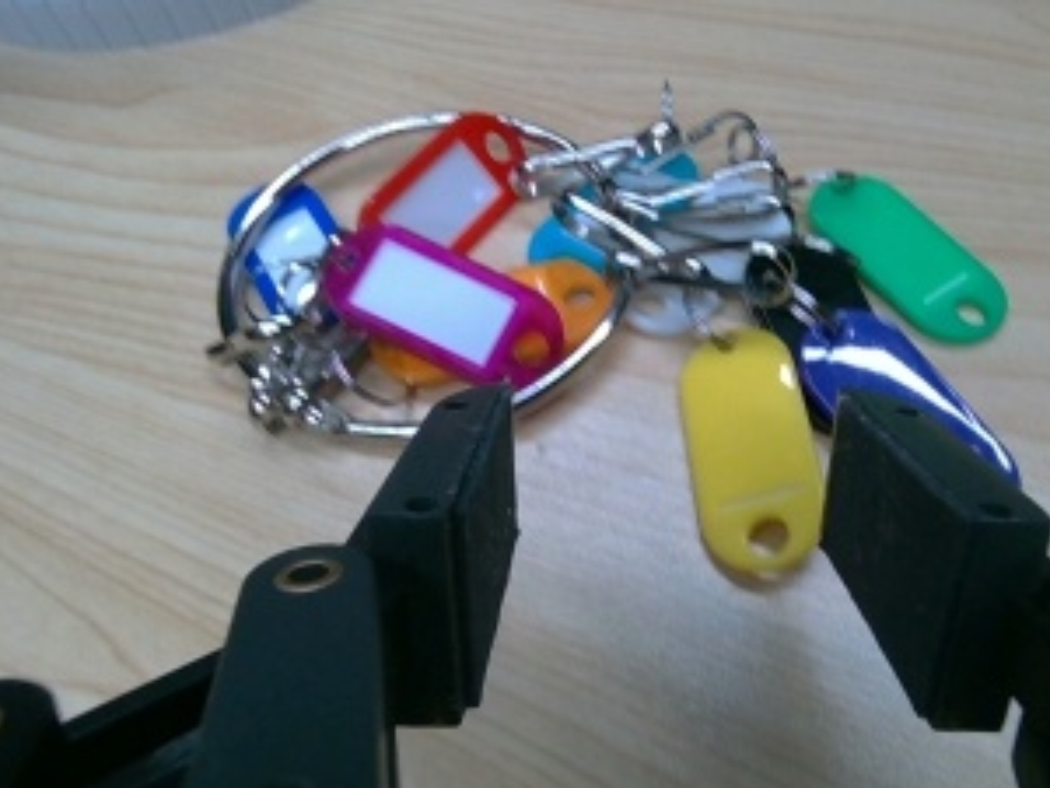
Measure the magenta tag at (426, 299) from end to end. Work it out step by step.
True size ≈ 4.8 cm
Edge pixels: (329, 255), (555, 359)
Size in the image = sqrt((555 - 329)^2 + (359 - 255)^2) = 249 px
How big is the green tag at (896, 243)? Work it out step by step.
True size ≈ 4.6 cm
Edge pixels: (832, 180), (986, 333)
Size in the image = sqrt((986 - 832)^2 + (333 - 180)^2) = 217 px
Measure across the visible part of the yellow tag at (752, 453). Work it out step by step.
True size ≈ 2.1 cm
Edge pixels: (689, 464), (810, 444)
Size in the image = sqrt((810 - 689)^2 + (464 - 444)^2) = 123 px
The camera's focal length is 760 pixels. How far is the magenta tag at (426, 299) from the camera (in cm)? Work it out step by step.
Depth = focal length * true size / size in the image = 760 * 4.8 / 249 = 14.7 cm
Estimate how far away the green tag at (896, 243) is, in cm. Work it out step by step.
Depth = focal length * true size / size in the image = 760 * 4.6 / 217 = 16.1 cm
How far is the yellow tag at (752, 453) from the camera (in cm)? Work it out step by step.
Depth = focal length * true size / size in the image = 760 * 2.1 / 123 = 13.0 cm
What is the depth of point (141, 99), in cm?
20.4
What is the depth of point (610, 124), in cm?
18.9
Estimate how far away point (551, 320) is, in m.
0.15
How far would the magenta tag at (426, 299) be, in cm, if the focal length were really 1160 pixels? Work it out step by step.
Depth = focal length * true size / size in the image = 1160 * 4.8 / 249 = 22.4 cm
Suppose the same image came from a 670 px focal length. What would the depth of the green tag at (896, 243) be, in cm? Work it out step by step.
Depth = focal length * true size / size in the image = 670 * 4.6 / 217 = 14.2 cm
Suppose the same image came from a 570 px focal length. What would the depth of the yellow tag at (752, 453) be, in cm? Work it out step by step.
Depth = focal length * true size / size in the image = 570 * 2.1 / 123 = 9.7 cm
